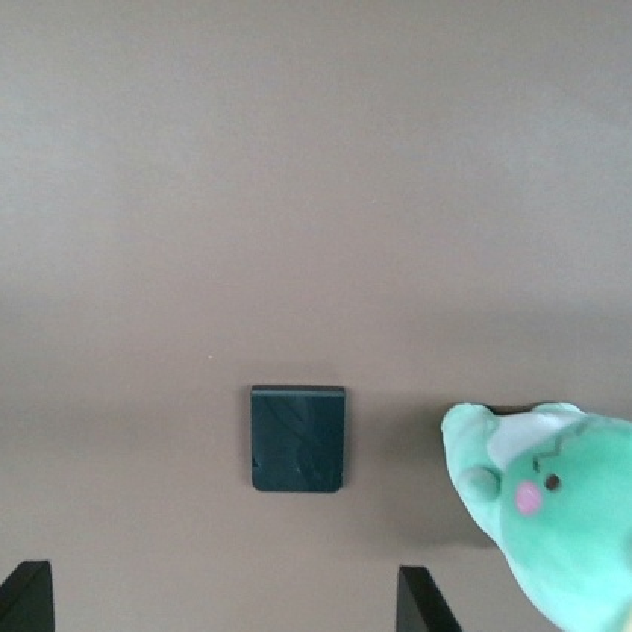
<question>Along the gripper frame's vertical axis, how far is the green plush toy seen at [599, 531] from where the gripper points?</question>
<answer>3 cm down.</answer>
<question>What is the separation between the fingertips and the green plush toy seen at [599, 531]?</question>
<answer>21 cm.</answer>
